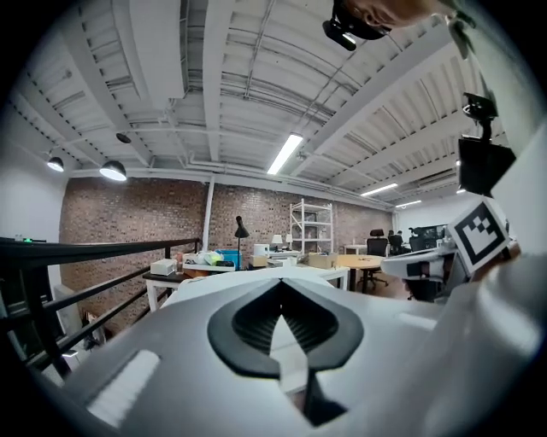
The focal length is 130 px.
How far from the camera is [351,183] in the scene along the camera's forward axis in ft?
13.401

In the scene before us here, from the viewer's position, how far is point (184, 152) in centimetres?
222.2

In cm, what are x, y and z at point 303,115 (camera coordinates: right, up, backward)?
(42.6, 159.3, -174.1)

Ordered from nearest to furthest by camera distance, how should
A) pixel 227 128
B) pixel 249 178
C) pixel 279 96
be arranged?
pixel 279 96
pixel 227 128
pixel 249 178

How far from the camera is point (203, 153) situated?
2655 millimetres

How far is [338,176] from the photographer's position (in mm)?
3638

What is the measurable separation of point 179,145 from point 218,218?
1792 mm

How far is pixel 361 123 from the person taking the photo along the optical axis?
1.749 meters

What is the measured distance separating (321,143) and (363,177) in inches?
100.16

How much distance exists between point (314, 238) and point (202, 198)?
128.70 inches

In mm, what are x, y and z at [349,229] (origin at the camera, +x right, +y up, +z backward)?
(2581, -501, -4270)

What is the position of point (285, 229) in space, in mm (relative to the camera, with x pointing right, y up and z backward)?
(242, -381, -3493)

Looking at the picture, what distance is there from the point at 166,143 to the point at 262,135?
88.38 inches

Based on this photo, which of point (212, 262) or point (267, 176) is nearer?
point (212, 262)

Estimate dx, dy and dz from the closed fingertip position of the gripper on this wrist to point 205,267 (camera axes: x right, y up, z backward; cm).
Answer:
(-51.3, -31.8, -70.0)

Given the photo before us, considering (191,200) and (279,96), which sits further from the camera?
(191,200)

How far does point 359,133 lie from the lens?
6.564 feet

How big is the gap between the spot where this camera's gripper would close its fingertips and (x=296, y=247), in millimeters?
3490

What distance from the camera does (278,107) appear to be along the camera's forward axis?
1627 mm

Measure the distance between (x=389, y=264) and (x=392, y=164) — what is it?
4.180 meters

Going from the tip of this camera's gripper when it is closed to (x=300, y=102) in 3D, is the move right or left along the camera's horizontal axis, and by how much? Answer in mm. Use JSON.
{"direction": "right", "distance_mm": 338}

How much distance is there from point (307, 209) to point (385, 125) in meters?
2.607

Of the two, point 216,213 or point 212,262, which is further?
point 216,213

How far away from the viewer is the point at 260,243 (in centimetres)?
318.7

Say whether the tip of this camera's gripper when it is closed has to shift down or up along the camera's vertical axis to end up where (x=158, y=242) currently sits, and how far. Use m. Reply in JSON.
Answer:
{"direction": "down", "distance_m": 0.216}

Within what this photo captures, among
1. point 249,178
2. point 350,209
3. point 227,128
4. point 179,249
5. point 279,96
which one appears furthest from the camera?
point 350,209

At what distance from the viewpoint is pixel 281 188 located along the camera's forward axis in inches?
142.49
